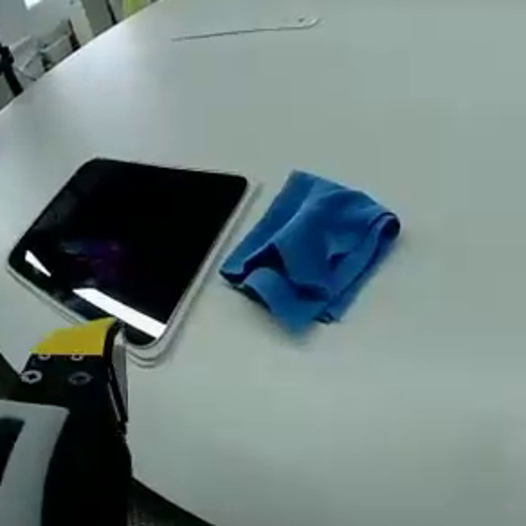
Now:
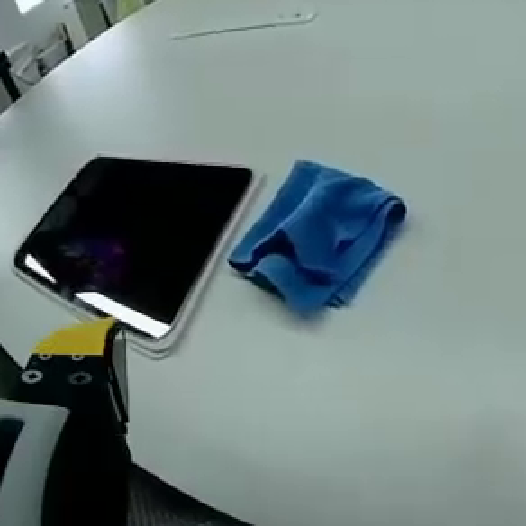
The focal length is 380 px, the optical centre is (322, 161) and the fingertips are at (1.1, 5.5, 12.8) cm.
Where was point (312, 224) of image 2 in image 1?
[304, 238]
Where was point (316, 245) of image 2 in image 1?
[307, 260]
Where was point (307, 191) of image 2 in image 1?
[300, 204]
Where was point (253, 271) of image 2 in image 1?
[243, 283]
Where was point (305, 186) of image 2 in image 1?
[298, 198]
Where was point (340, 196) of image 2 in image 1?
[334, 209]
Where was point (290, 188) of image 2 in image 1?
[284, 200]
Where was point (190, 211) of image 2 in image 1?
[185, 215]
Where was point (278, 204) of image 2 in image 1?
[270, 216]
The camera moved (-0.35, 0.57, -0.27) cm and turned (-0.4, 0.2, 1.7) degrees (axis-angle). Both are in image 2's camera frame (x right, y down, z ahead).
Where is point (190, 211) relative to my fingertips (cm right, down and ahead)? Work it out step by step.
Same point in image 1: (185, 215)
Lens distortion: small
Without the rotation = (185, 215) rotated by (0.4, -0.2, -1.7) degrees = (185, 216)
Shift in x = 185 - 190 = -5 px, too small to triangulate
Estimated depth ≈ 27.8 cm
Right of the camera ≈ -10.2 cm
Down from the camera ≈ 3.9 cm
From the fingertips = (right, down, depth) - fingertips = (-10.2, 3.9, 27.8) - (1.1, 5.5, 12.8) = (-11.3, -1.6, 15.0) cm
Between the fingers? no
